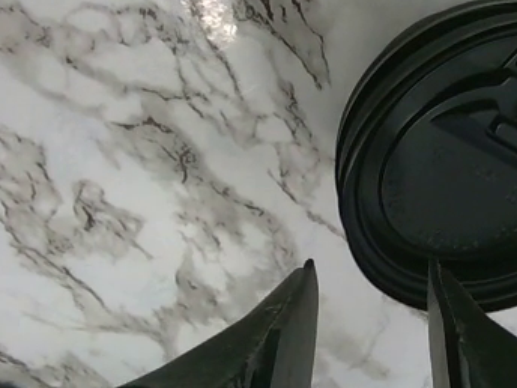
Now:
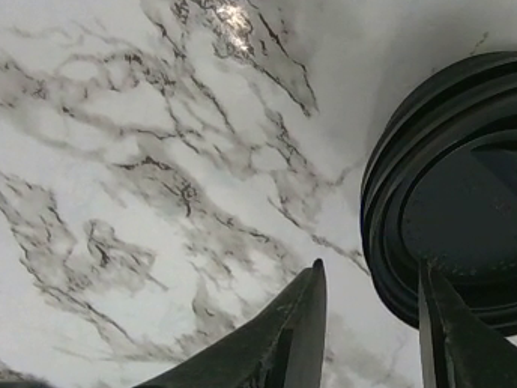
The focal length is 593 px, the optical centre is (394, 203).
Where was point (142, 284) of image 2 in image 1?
[125, 252]
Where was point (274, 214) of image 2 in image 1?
[272, 187]
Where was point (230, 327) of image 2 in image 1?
[212, 302]
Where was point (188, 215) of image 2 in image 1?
[184, 182]
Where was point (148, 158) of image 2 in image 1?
[149, 119]
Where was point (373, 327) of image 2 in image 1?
[356, 309]
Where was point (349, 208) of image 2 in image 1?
hidden
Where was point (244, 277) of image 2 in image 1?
[233, 250]
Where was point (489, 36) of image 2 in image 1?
hidden
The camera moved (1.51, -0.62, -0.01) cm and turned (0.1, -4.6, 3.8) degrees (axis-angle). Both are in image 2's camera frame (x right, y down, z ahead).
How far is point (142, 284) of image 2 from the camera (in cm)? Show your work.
Match in image 1: (125, 252)
Lens distortion: small
Corrected for the turn = (125, 252) rotated by (-0.1, 4.6, -3.8) degrees = (184, 267)
Parallax in x = 184 - 142 = 42 px
Pixels from centre = 184 - 394 = -210 px
Depth = (focal length · move right - pixels from centre · move ahead) / parallax = (593 · 1.51 - (-210) · (-0.01)) / 42 = (895.43 - 2.1) / 42 = 893.33 / 42 = 21.3 cm
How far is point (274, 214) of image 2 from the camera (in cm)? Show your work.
Match in image 1: (272, 187)
Lens distortion: small
Corrected for the turn = (272, 187) rotated by (-0.1, 4.6, -3.8) degrees = (320, 195)
Parallax in x = 320 - 274 = 46 px
Pixels from centre = 320 - 394 = -74 px
Depth = (focal length · move right - pixels from centre · move ahead) / parallax = (593 · 1.51 - (-74) · (-0.01)) / 46 = (895.43 - 0.74) / 46 = 894.69 / 46 = 19.4 cm
